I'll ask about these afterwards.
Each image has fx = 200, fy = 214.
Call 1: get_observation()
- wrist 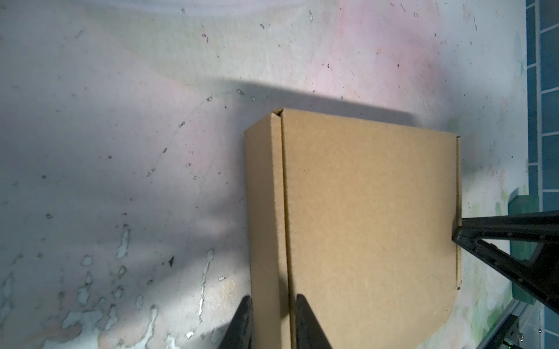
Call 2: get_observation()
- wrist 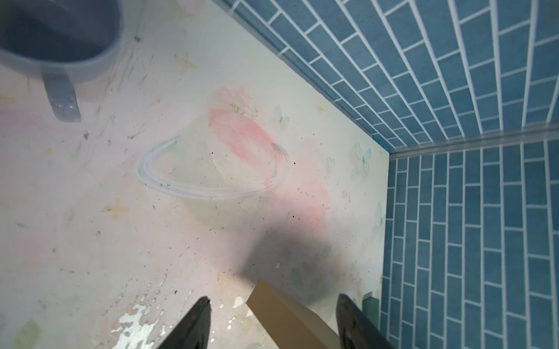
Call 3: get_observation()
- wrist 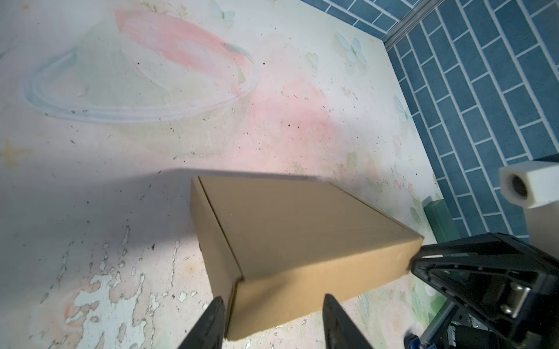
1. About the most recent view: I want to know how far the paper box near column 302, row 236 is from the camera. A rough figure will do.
15 cm
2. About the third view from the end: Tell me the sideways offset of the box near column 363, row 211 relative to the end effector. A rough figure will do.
right: 6 cm
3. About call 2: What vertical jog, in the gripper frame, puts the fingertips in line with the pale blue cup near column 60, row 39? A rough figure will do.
up: 13 cm
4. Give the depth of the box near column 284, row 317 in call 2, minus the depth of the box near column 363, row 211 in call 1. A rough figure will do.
13 cm
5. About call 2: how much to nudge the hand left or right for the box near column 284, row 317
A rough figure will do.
right: 2 cm
